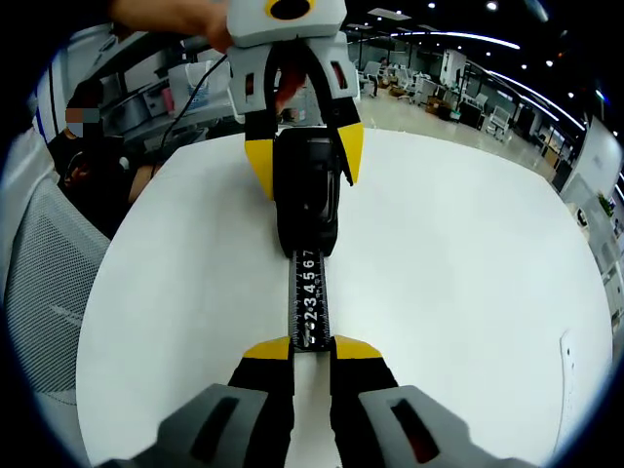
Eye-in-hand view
deeper of the surface at (411, 193) and the surface at (469, 332): the surface at (411, 193)
depth to the surface at (364, 178): 242 mm
measured depth of the surface at (409, 84): 3289 mm
measured depth of the surface at (383, 140): 322 mm
the surface at (364, 178) ↔ the surface at (469, 332) distance: 205 mm
the surface at (372, 291) z-depth: 151 mm
the surface at (377, 328) z distance from camera: 132 mm
